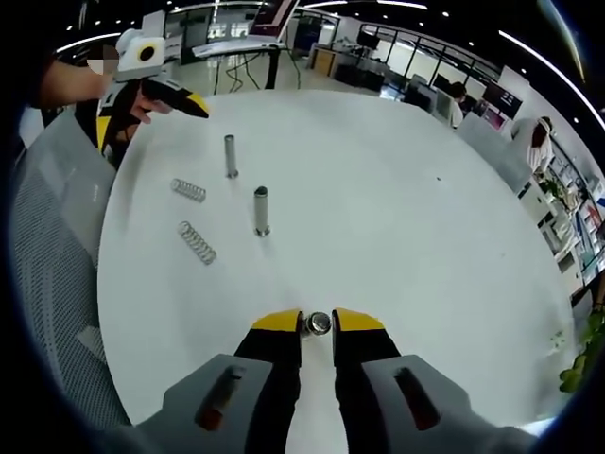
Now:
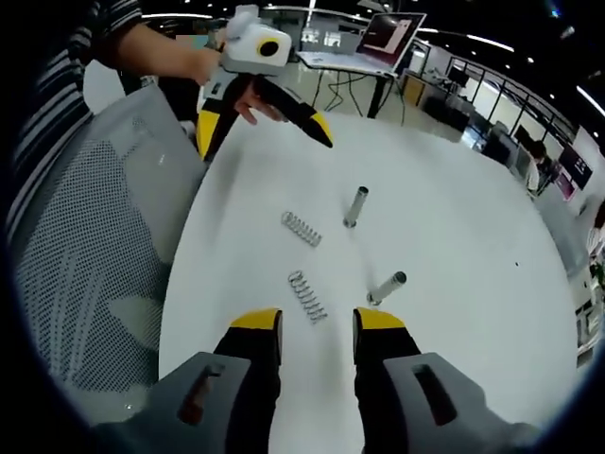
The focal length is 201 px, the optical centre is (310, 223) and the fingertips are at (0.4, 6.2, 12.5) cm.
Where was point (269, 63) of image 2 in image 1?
[149, 66]
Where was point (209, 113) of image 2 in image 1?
[103, 118]
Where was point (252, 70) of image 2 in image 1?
[137, 75]
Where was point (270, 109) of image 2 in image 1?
[158, 104]
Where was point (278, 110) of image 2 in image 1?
[163, 102]
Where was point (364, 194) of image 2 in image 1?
[231, 140]
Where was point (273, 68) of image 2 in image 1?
[153, 69]
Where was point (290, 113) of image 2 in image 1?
[172, 101]
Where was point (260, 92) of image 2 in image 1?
[146, 92]
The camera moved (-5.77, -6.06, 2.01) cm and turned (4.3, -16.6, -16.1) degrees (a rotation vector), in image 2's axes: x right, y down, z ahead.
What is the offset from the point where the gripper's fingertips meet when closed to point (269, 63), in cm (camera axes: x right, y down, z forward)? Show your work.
In image 1: (149, 66)
Lens distortion: too large to triangulate
Estimated depth ≈ 18.0 cm
Right of the camera ≈ -4.9 cm
Down from the camera ≈ -19.2 cm
Offset = (right, down, depth) − fingertips = (-4.9, -19.2, 18.0) − (0.4, 6.2, 12.5) = (-5.3, -25.4, 5.5) cm
Between the fingers? no
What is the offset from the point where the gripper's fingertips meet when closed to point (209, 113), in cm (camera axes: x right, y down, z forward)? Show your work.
In image 1: (103, 118)
Lens distortion: too large to triangulate
Estimated depth ≈ 14.6 cm
Right of the camera ≈ -9.3 cm
Down from the camera ≈ -10.1 cm
Offset = (right, down, depth) − fingertips = (-9.3, -10.1, 14.6) − (0.4, 6.2, 12.5) = (-9.7, -16.3, 2.1) cm
Between the fingers? no
